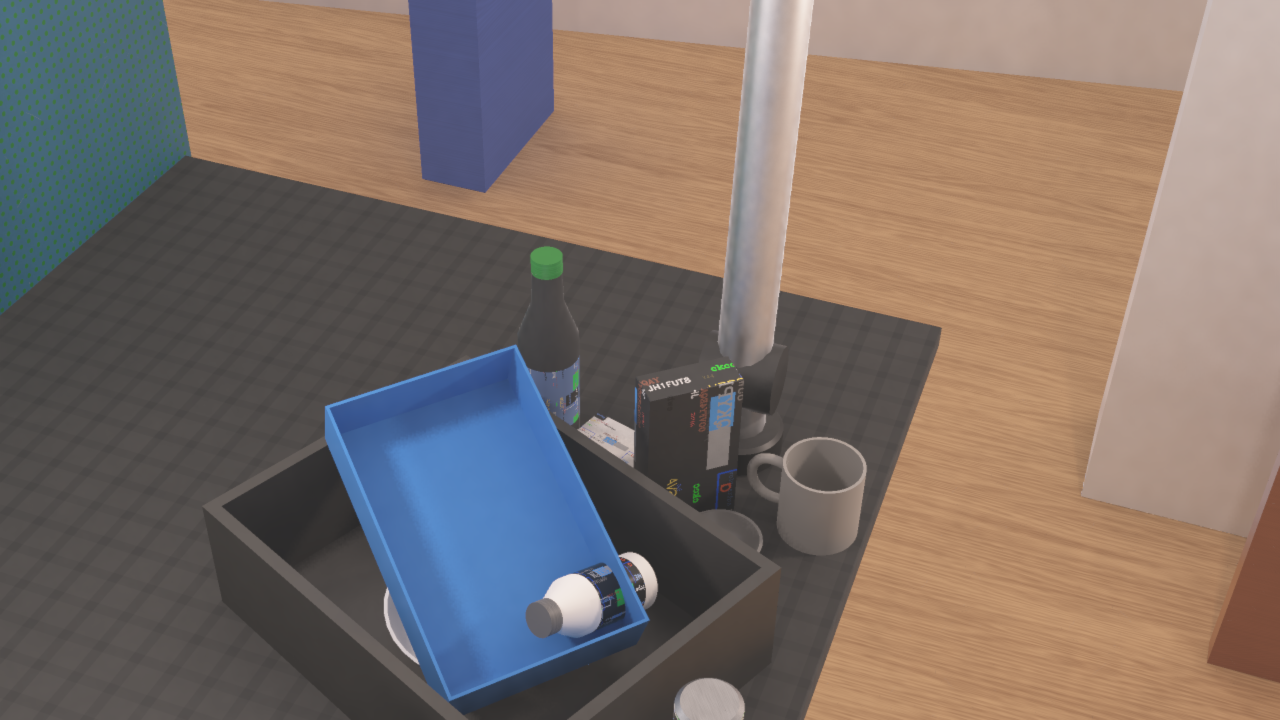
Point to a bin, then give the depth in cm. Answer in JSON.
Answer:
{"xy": [475, 524], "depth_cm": 134.9}

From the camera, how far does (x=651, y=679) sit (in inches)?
48.36

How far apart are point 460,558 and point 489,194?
2.42 m

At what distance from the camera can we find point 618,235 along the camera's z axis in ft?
11.67

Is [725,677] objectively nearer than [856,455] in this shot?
Yes

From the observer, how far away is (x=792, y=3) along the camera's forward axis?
1.32 metres

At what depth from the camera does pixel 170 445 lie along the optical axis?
159.3cm

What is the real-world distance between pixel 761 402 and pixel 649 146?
2.42 m

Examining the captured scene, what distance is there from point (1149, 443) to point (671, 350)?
1.37 m

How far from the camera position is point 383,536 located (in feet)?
4.16

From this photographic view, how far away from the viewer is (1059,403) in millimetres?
3121

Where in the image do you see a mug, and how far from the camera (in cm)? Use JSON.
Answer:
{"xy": [812, 509], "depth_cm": 145.4}

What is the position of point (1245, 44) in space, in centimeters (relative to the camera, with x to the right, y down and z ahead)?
(89.0, -46.4, 230.9)

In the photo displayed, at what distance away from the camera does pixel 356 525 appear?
1502mm

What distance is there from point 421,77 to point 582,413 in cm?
207.0

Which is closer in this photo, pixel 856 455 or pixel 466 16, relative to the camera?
pixel 856 455

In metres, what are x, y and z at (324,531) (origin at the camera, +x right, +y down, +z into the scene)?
(-0.296, 0.161, 1.471)

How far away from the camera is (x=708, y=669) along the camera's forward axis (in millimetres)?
1296

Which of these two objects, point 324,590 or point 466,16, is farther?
point 466,16
